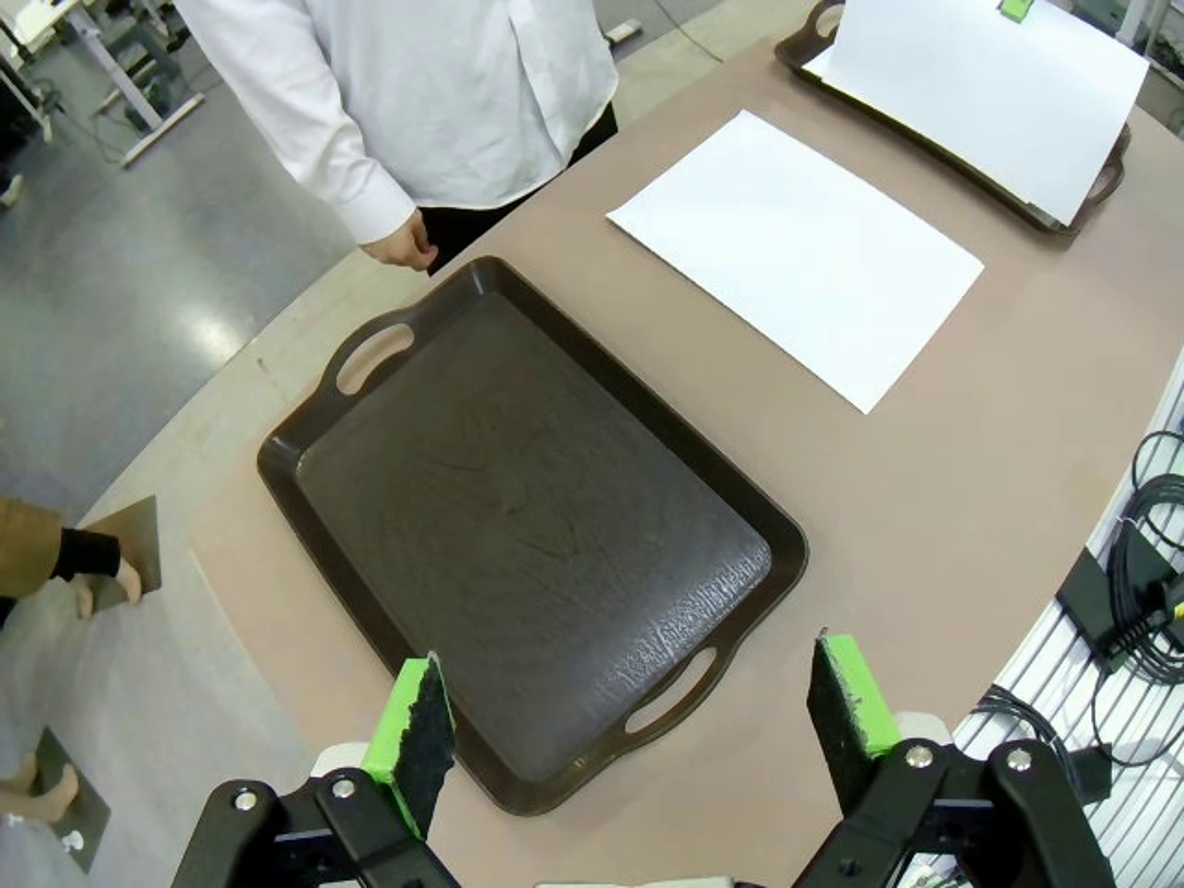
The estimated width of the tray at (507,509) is 291 millimeters.
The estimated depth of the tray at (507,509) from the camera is 520 millimeters.
